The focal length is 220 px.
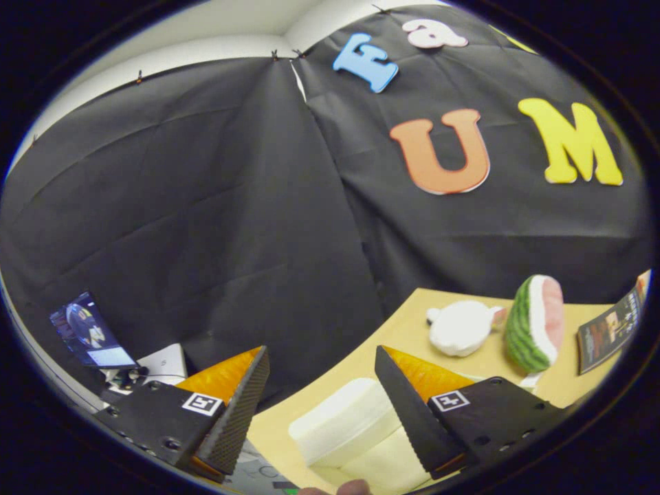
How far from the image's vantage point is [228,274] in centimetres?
77.1

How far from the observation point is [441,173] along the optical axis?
63.0 cm

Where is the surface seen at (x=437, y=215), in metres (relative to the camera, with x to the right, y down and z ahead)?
(0.373, -0.128, 0.699)

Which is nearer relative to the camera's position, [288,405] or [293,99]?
[288,405]

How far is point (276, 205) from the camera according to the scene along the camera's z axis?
80.5 cm

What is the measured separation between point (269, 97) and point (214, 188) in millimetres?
526

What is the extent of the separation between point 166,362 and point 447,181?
1.347m

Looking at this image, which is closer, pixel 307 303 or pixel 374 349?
pixel 374 349

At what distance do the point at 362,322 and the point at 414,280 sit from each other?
1.168 ft

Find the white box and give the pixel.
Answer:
[354, 423]

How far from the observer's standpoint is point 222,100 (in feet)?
2.098

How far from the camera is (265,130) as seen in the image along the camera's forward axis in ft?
2.440

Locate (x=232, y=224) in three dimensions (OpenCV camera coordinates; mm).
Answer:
(-358, -98, 754)

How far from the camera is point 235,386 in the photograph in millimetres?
85

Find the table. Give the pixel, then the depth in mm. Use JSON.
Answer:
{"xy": [406, 326], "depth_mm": 602}

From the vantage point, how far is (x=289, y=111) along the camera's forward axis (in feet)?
2.509

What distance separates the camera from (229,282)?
2.549 feet

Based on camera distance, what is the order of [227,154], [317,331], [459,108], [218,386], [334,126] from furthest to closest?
[317,331] > [334,126] > [227,154] > [459,108] > [218,386]

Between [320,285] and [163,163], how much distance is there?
2.810ft
